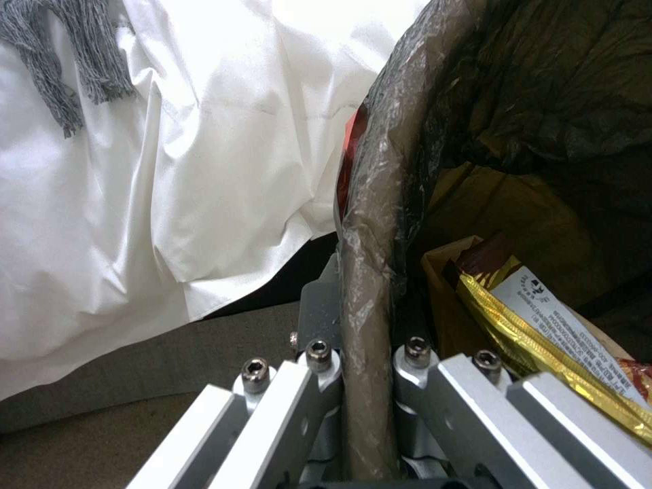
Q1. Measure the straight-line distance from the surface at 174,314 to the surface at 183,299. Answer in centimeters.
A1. approx. 2.4cm

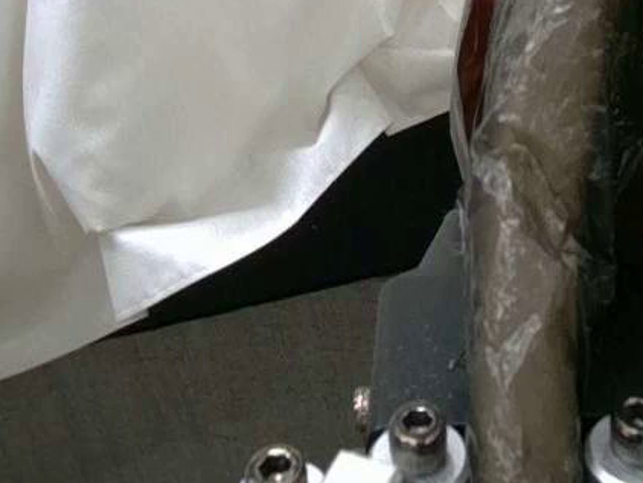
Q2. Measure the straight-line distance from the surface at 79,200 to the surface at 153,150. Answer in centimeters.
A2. approx. 2.9cm

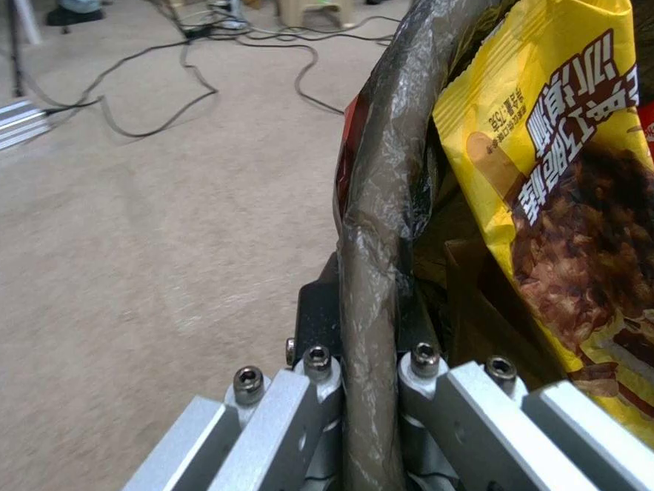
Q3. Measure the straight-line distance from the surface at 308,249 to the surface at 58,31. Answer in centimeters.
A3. approx. 151.2cm

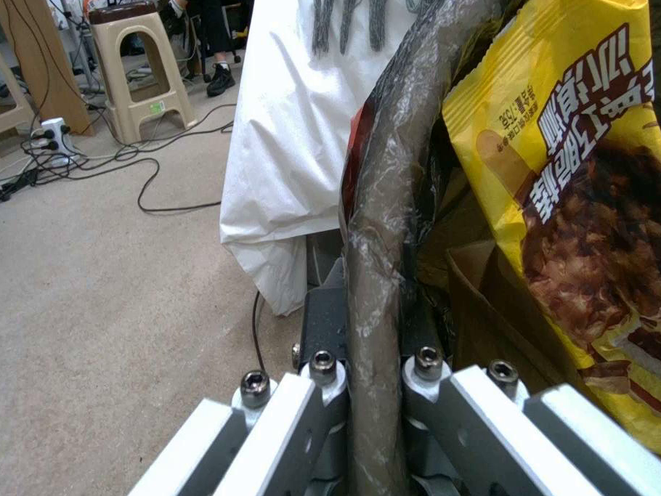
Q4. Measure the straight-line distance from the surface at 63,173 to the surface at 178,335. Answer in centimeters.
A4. approx. 102.2cm

